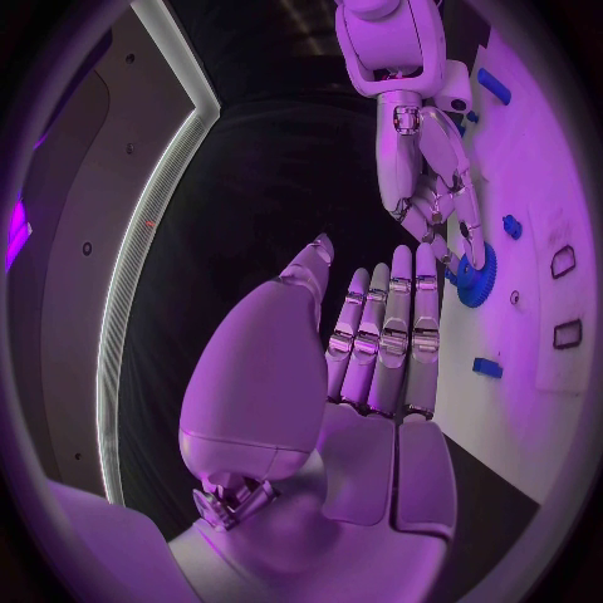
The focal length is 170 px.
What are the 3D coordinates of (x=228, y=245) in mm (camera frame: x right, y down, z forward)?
(-367, -218, 750)

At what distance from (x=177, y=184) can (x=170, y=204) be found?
0.496 ft

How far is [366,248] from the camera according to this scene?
60.8 centimetres

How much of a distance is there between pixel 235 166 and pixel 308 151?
442mm

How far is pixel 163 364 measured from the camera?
74.2 cm

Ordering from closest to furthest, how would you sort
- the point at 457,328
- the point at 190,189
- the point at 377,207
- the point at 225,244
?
the point at 457,328
the point at 377,207
the point at 225,244
the point at 190,189

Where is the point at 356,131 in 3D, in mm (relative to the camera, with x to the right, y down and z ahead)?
(270, -724, 703)

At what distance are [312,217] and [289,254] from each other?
0.156 metres

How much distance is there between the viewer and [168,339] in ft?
2.483

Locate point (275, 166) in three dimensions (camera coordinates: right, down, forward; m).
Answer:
(-0.151, -0.562, 0.768)

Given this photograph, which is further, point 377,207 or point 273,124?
point 273,124

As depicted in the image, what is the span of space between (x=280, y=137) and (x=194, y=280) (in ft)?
2.615

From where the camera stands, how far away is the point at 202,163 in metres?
0.943

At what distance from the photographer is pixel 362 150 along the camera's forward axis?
2.224ft

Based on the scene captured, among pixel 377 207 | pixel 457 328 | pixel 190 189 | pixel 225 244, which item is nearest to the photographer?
pixel 457 328

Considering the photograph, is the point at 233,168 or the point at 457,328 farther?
the point at 233,168

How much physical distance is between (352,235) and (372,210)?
0.427 feet

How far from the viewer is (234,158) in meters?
0.860

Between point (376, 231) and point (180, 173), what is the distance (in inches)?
56.14

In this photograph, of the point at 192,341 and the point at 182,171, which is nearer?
the point at 192,341

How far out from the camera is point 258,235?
71.9cm

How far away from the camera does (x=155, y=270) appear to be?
2.886 ft

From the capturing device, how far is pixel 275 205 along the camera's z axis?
726mm
